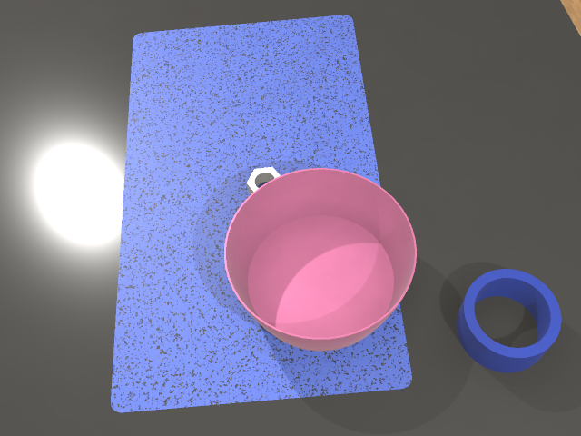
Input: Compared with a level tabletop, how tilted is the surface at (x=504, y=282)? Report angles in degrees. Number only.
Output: 90
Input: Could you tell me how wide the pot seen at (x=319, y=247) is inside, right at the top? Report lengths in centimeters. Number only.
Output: 19.4
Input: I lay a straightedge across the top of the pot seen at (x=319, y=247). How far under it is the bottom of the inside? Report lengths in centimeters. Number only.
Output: 7.5
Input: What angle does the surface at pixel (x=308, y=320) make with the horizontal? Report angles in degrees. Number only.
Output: 0
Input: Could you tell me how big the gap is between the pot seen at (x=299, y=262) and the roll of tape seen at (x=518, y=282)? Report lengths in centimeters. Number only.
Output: 6.0
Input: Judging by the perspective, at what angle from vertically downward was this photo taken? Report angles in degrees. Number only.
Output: 30
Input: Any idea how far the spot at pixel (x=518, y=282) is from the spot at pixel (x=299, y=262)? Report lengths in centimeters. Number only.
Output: 23.9
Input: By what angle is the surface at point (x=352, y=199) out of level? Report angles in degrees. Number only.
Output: 78
